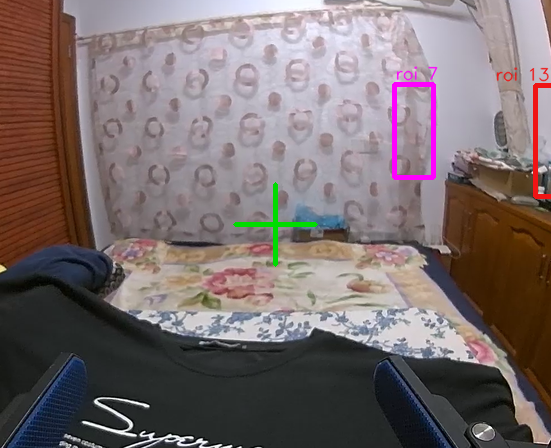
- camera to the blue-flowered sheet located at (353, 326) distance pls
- 0.4 m
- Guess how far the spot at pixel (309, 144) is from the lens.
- 2.1 m
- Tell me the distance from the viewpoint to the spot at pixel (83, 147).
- 2.1 m
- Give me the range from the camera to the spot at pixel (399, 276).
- 1.3 m
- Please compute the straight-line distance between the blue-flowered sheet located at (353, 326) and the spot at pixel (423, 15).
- 2.3 m
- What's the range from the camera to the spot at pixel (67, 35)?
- 1.8 m
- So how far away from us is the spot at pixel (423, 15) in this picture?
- 1.9 m
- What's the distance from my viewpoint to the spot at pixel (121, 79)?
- 2.0 m
